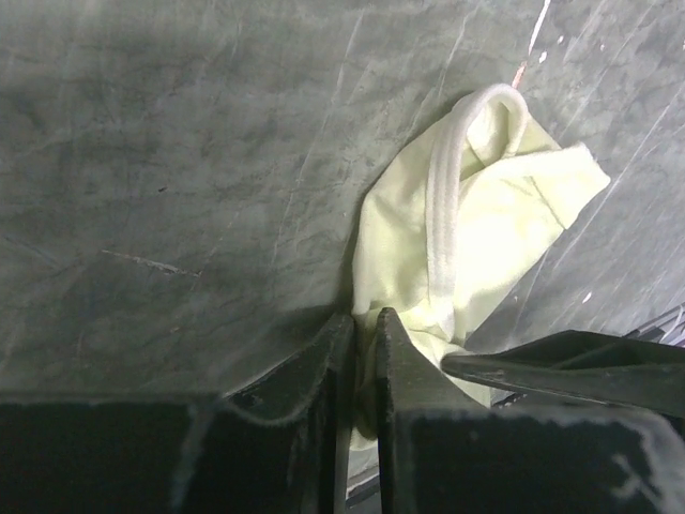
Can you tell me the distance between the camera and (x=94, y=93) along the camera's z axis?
0.081m

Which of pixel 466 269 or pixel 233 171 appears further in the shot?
pixel 466 269

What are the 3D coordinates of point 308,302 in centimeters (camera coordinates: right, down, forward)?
(-1.0, 1.3, 13.9)

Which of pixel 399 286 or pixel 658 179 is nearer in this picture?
pixel 399 286

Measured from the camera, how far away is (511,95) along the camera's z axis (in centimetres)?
13.3

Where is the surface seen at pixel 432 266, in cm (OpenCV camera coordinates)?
(2.7, 0.3, 13.7)

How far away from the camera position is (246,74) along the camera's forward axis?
0.308 feet

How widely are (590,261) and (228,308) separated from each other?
229 mm

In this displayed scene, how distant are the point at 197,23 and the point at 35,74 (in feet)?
0.088

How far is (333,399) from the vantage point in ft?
0.249

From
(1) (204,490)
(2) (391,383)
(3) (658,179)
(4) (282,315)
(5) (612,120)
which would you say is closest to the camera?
(1) (204,490)

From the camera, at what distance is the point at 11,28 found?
0.235 feet

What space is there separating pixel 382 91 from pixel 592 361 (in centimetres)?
13.1

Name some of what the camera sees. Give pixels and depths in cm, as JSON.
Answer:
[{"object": "cream underwear", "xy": [489, 214], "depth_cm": 15.0}]

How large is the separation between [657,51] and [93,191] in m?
0.218

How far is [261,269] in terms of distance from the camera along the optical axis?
122mm

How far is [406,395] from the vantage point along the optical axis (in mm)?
77

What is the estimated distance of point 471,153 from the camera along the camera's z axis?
0.138m
